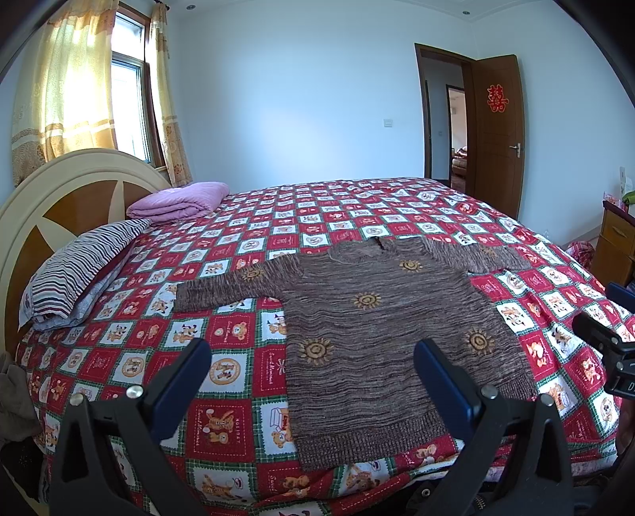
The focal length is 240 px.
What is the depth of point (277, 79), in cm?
172.9
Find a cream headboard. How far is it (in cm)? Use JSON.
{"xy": [109, 189], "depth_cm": 90.3}
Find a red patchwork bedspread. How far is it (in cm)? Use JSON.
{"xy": [232, 448], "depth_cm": 23.4}
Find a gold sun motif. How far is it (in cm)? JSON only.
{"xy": [316, 351], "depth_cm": 35.4}
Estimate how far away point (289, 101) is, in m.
1.859
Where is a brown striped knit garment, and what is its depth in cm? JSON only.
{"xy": [360, 303], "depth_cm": 44.2}
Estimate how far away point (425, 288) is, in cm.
45.0
